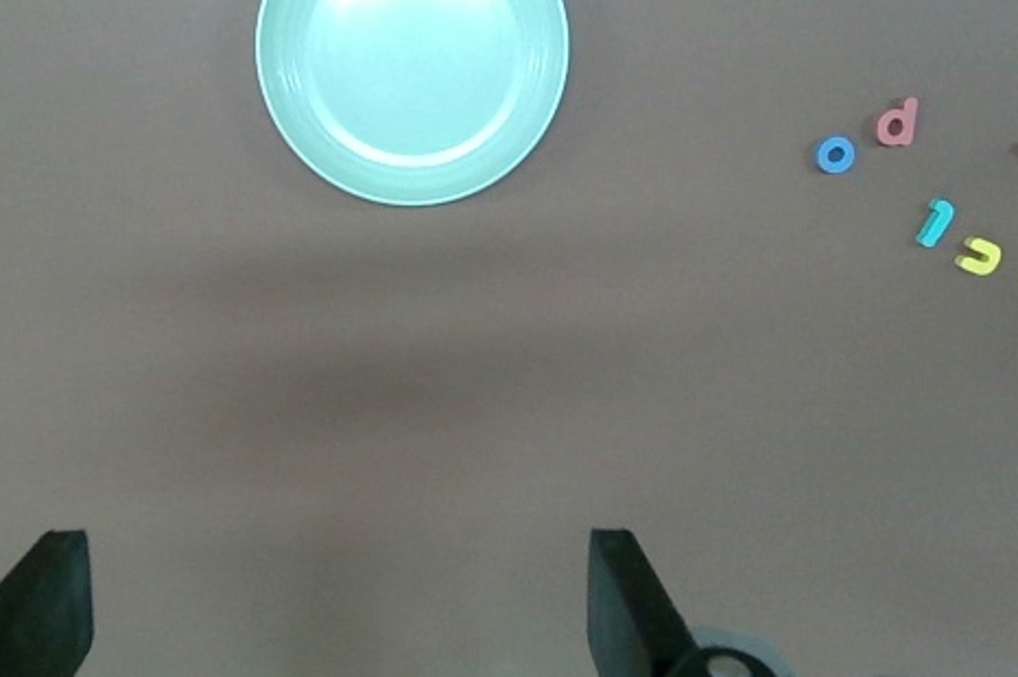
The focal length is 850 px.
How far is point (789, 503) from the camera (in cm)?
62.4
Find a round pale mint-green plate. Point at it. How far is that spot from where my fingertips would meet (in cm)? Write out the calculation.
Where the fingertips would meet: pixel (342, 550), depth ≈ 16.4 cm
Round pale mint-green plate: pixel (411, 18), depth ≈ 55.0 cm
Forward = object depth - fingertip depth = 55.0 - 16.4 = 38.6 cm
Right of the fingertips ≈ 2.1 cm
Down from the fingertips ≈ -20.0 cm
Total distance = √(forward² + right² + down²) = √(38.6² + 2.1² + (-20.0)²) = 43.5 cm
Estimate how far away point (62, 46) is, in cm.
56.0
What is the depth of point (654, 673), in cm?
11.4
